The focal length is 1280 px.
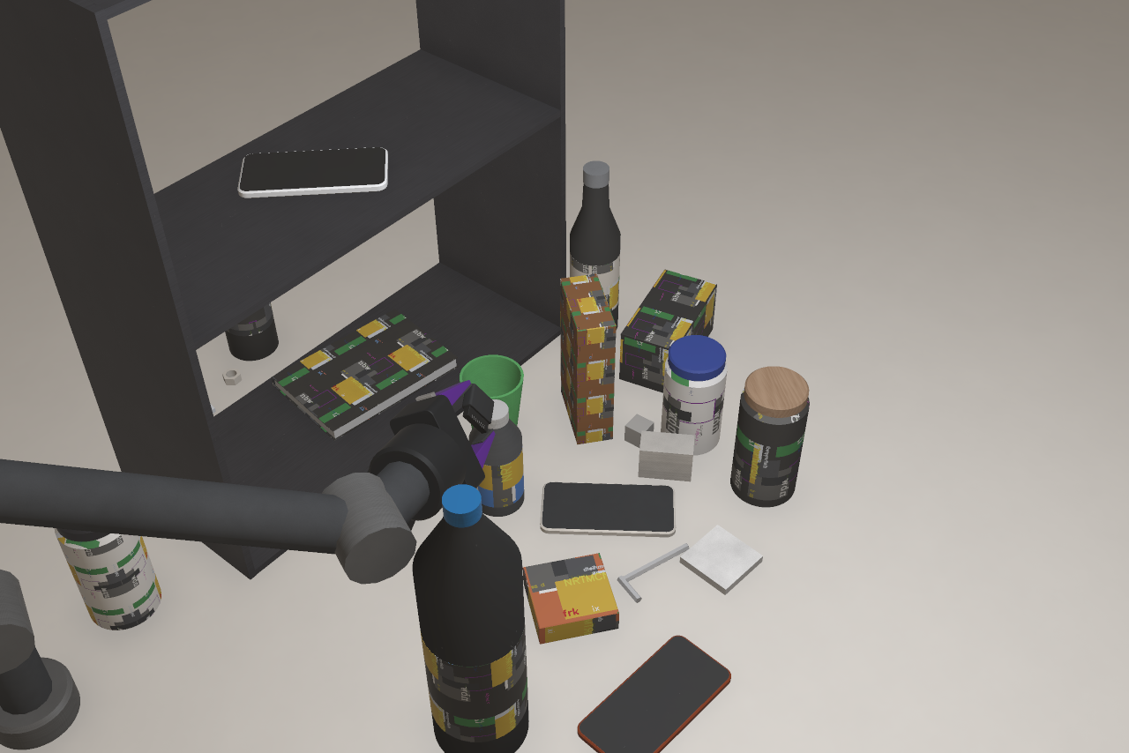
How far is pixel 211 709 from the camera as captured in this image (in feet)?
3.921

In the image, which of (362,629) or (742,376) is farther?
(742,376)

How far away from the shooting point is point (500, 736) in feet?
3.696

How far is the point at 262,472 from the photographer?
4.611 feet

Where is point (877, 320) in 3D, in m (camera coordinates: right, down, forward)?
(0.391, -0.070, 1.601)

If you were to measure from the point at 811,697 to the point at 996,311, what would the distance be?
0.642 metres

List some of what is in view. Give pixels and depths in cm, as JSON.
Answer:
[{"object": "bottle", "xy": [502, 465], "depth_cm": 131.4}, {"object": "block", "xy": [636, 429], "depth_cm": 142.9}]

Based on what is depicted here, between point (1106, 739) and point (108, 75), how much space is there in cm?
101.9

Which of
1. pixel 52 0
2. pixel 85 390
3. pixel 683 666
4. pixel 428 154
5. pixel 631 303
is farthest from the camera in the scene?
pixel 631 303

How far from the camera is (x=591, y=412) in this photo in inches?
55.64

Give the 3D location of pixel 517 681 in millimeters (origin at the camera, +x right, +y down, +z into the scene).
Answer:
(-40, 261, 1094)

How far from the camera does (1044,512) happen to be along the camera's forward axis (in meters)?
1.368

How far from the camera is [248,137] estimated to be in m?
1.918

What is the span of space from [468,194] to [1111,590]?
0.843m

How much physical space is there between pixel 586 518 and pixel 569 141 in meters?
0.744

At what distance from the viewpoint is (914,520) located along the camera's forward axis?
136.0cm

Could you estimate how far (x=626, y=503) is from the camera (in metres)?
1.369

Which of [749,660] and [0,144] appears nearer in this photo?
[749,660]
